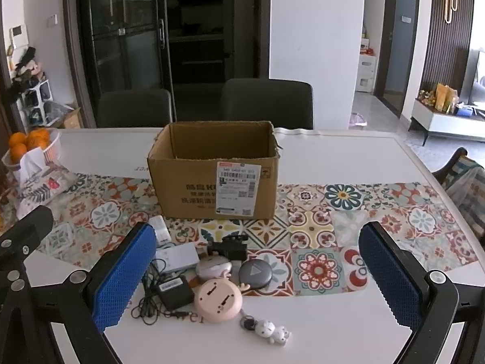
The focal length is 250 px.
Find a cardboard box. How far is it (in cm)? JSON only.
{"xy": [189, 145], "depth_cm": 56.6}
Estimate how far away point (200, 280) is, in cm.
37.7
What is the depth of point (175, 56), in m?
3.250
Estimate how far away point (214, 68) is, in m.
3.375
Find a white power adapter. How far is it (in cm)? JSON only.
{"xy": [180, 256], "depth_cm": 39.9}
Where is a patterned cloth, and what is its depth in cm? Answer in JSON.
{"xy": [308, 244], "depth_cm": 44.7}
